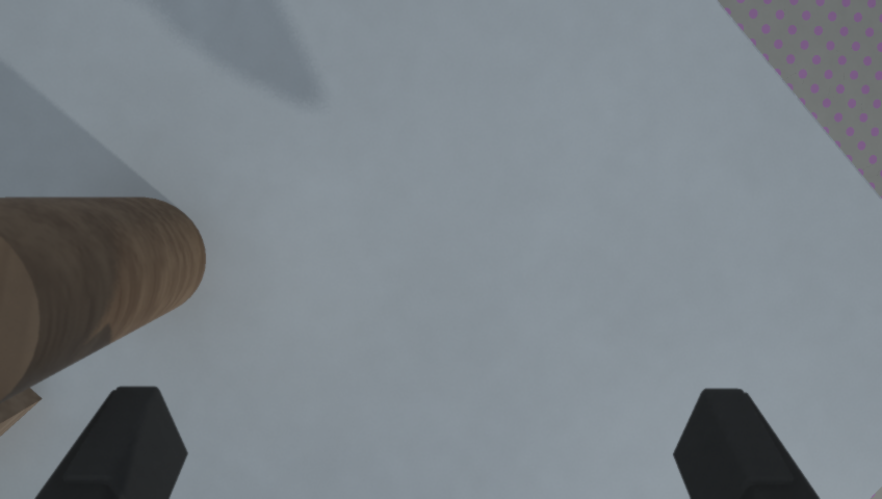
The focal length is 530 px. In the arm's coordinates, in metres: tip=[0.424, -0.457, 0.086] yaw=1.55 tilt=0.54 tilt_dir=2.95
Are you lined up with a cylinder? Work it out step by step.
Cylinder: pixel (86, 278)
Spot straight below the gripper: (413, 339)
Gap right in the image ≈ -0.059 m
Gap up in the image ≈ 0.028 m
Image right, in the arm's axes = (cos(yaw), sin(yaw)) = (cos(1.55), sin(1.55)) = (0.021, 1.000)
Image up, in the arm's axes = (-sin(yaw), cos(yaw)) = (-1.000, 0.021)
Move = gap right × image right + gap up × image up = -0.059 × (0.021, 1.000) + 0.028 × (-1.000, 0.021) = (-0.029, -0.058) m
Target = tip + move = (0.424, -0.457) + (-0.029, -0.058) = (0.395, -0.515) m
Distance to move = √((-0.029)² + (-0.058)²) = 0.065 m
Lined up (within 0.02 m)? 0.065 ≥ 0.02, so no
